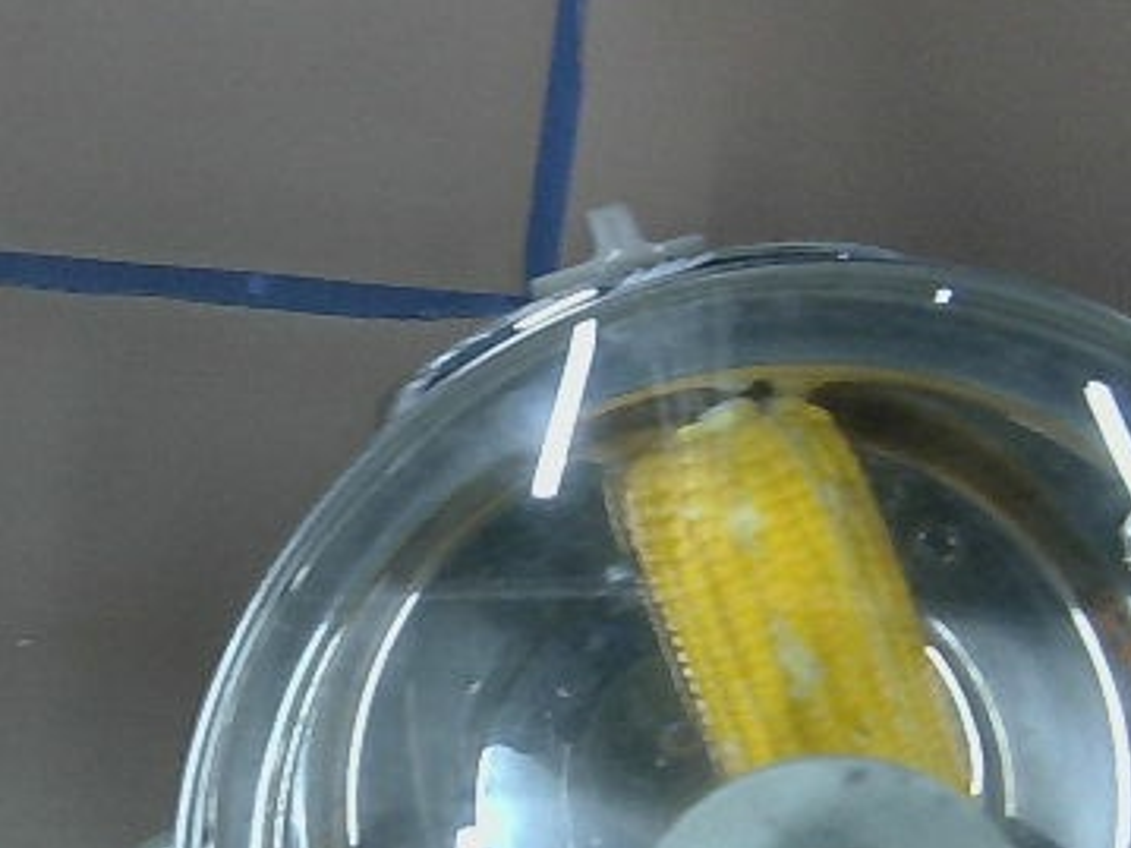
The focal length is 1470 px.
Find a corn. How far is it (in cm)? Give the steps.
Position in the image: (751, 524)
Opposite edges: (674, 664), (903, 573)
Apparent size = sqrt((903 - 674)^2 + (664 - 573)^2) = 246 px
Physical size ≈ 5.2 cm
Depth = focal length * physical size / apparent size = 1470 * 5.2 / 246 = 31.1 cm
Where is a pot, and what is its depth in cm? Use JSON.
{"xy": [808, 663], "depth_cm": 30.7}
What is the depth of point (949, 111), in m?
0.390
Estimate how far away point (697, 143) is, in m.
0.398
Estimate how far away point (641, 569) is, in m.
0.335
